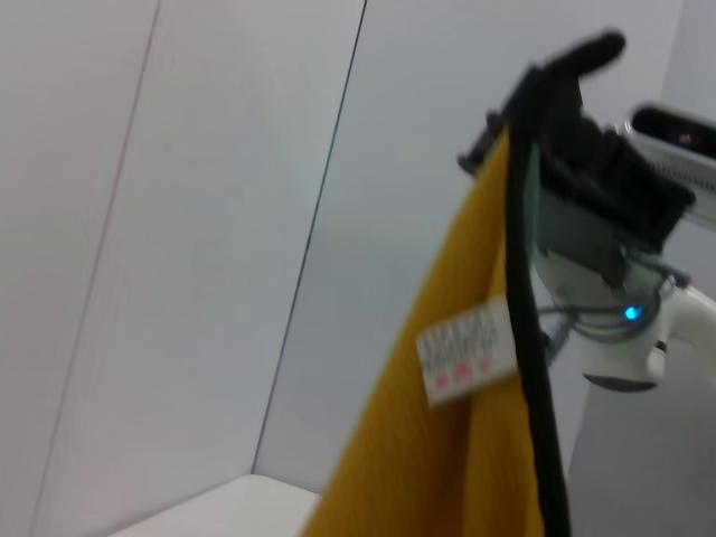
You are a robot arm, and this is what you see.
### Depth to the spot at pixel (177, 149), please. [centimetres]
60.3 cm.

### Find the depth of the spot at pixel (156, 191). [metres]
0.586 m.

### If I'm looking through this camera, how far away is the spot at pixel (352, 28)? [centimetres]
90.6 cm.

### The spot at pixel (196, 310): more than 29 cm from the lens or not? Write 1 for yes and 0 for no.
1

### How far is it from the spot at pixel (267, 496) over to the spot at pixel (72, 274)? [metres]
0.424 m.

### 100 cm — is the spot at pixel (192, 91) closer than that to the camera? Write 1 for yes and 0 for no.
1

